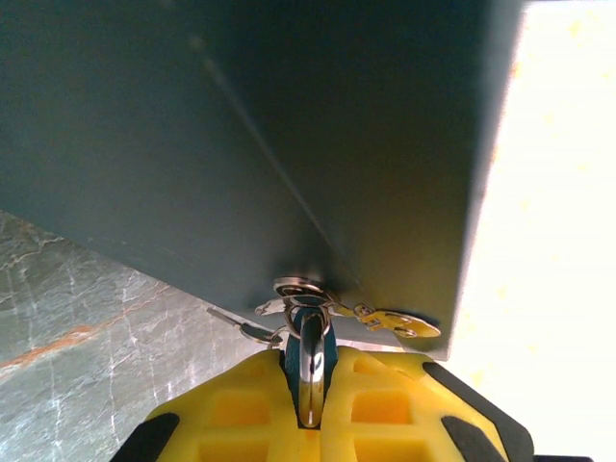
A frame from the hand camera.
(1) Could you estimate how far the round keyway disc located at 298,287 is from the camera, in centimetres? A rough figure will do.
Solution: The round keyway disc located at 298,287 appears at a camera distance of 8 centimetres.
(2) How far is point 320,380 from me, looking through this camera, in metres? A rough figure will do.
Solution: Point 320,380 appears at a camera distance of 0.07 metres.
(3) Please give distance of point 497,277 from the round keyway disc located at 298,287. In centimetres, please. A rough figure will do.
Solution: Measured point to point, point 497,277 and the round keyway disc located at 298,287 are 59 centimetres apart.
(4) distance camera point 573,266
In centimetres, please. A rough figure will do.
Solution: The z-distance from the camera to point 573,266 is 55 centimetres.
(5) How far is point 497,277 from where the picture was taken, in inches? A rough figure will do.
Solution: Point 497,277 lies at roughly 23 inches from the camera.
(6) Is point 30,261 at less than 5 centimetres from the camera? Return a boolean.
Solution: False
